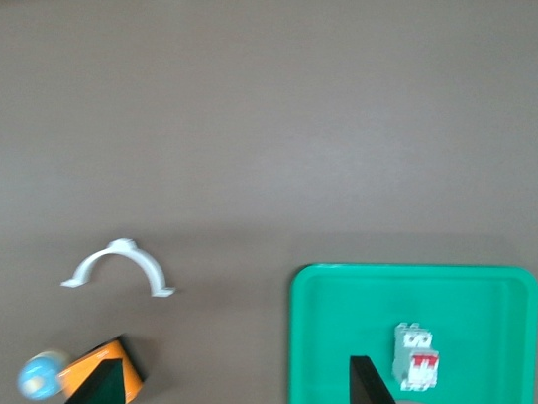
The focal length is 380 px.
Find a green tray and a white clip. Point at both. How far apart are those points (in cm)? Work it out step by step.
Green tray: pixel (479, 311), depth ~ 54.4 cm
White clip: pixel (124, 247), depth ~ 54.2 cm
Offset in the image plane ~ 51.3 cm
Depth offset = 54.4 - 54.2 = 0.2 cm
Distance = sqrt(offset in the image plane**2 + depth offset**2) = sqrt(51.3**2 + 0.2**2) = 51.3 cm
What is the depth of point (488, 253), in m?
0.54
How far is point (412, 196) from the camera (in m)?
0.54
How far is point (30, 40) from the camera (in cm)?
53.9
